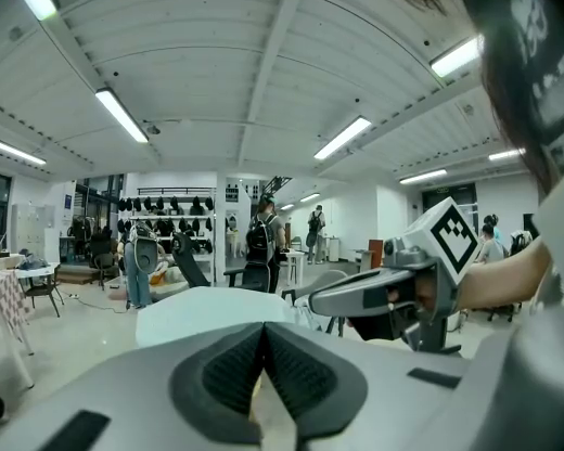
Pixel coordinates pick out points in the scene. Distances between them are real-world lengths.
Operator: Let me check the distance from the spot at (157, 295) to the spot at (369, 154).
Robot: 491cm
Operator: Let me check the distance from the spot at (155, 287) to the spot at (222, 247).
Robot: 171cm
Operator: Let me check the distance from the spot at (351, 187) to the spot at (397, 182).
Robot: 138cm
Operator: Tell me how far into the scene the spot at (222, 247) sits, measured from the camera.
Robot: 353cm
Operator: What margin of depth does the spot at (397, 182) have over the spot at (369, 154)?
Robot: 96cm
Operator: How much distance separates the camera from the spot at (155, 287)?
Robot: 206cm
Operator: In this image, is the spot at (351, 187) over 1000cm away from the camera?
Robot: Nope
